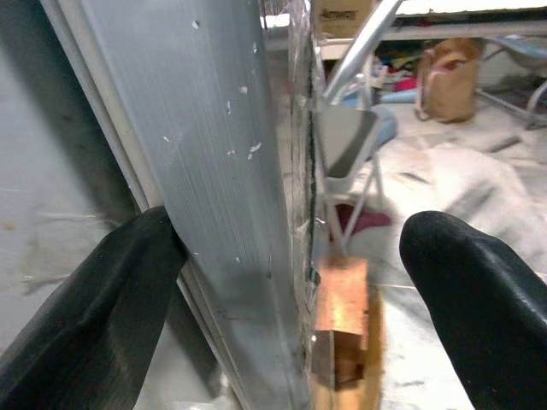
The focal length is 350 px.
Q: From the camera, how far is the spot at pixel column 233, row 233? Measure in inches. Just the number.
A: 3.8
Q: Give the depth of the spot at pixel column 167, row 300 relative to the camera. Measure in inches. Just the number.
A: 3.4
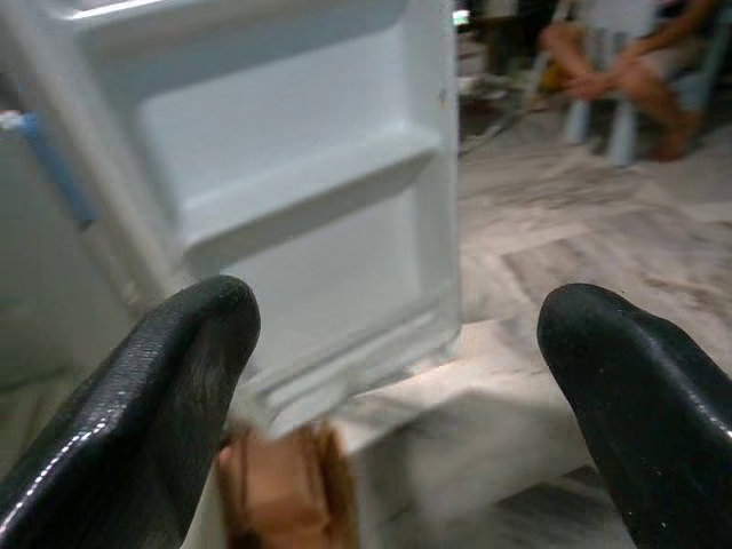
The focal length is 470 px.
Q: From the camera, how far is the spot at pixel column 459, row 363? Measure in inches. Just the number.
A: 42.1
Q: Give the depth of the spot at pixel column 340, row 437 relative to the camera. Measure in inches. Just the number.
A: 37.8
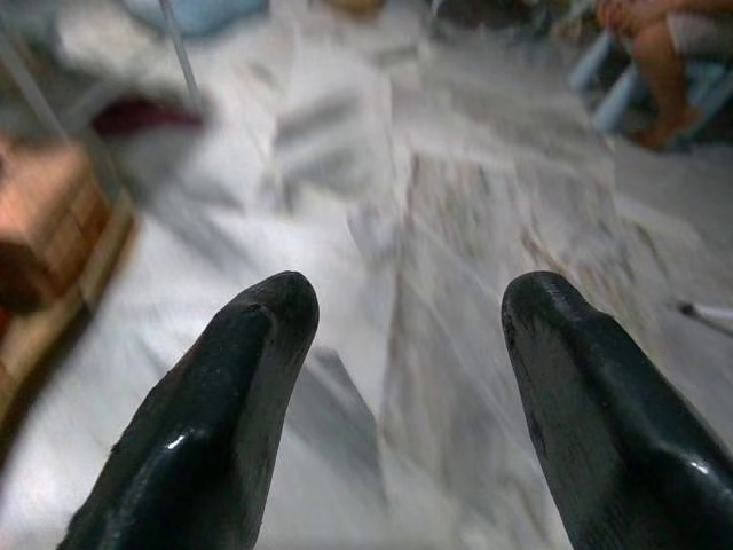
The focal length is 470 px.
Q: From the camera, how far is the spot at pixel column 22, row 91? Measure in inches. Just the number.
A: 30.8
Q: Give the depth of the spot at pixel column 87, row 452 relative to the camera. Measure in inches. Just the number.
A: 28.3
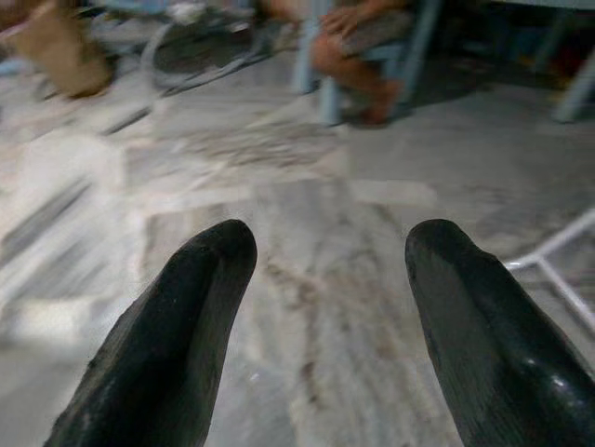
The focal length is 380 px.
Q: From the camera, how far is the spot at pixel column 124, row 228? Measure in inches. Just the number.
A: 40.4
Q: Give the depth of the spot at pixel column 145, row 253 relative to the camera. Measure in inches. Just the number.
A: 38.5
